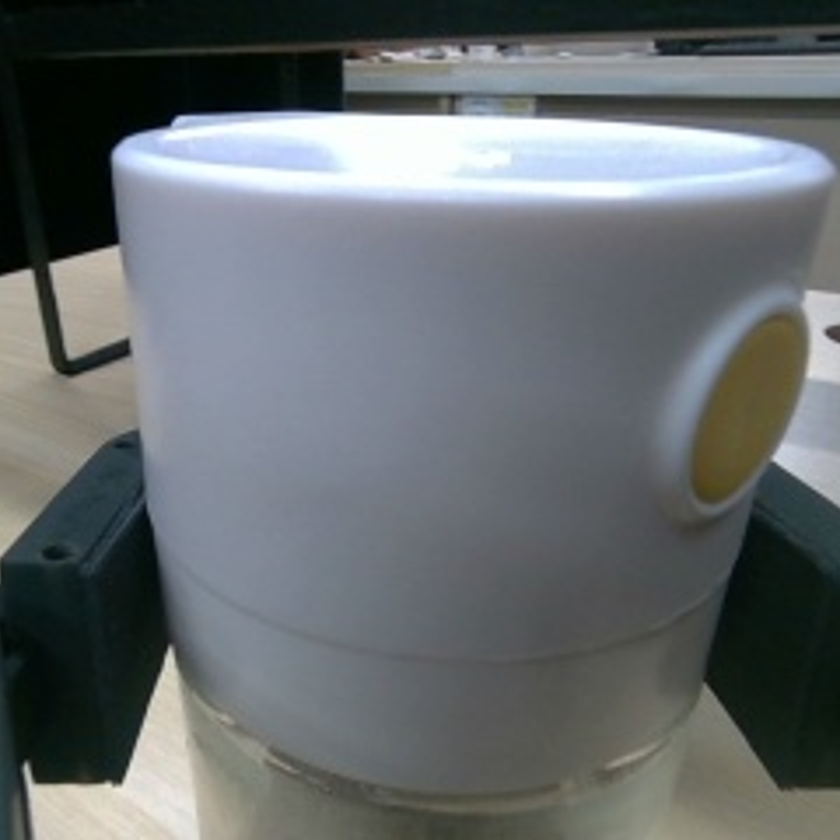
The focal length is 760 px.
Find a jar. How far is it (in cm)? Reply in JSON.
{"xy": [449, 456], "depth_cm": 5.5}
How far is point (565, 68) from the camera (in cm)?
162.8
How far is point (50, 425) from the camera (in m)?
0.432
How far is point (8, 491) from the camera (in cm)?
36.6
